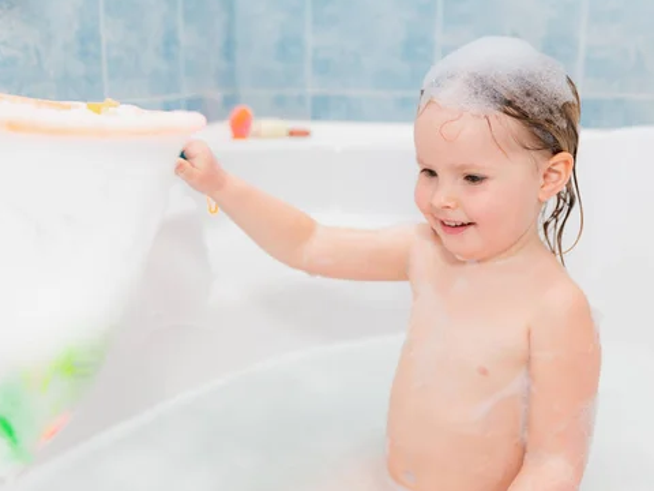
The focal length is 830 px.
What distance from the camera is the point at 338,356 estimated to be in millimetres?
1416

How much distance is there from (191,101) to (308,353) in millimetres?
779

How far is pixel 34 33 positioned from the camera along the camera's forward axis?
4.43ft

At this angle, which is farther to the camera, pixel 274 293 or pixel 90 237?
pixel 274 293

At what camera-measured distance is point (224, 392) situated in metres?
1.27

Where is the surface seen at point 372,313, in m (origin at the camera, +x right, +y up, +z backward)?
(0.08, -0.12, -1.47)

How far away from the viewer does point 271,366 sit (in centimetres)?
136

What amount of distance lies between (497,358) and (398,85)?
1299 mm

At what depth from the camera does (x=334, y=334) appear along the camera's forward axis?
1.45 meters

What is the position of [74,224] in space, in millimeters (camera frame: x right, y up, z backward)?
(-204, 17, -660)

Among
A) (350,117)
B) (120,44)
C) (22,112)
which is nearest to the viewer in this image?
(22,112)

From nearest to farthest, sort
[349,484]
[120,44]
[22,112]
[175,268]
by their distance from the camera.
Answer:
[22,112], [349,484], [175,268], [120,44]

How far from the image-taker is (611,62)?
192 cm

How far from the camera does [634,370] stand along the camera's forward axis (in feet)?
4.73

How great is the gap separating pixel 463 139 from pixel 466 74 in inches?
3.2

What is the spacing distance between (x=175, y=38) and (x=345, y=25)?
0.47 m

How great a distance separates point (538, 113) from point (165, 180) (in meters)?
0.37

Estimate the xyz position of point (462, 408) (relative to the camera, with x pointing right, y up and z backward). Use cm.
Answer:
(15, -18, -89)

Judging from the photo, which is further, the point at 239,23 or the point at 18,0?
the point at 239,23

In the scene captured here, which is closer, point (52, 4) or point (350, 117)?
point (52, 4)

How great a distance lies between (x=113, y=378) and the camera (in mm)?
1125

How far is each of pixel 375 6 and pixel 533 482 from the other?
1.47 meters

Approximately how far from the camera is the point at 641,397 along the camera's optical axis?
133cm
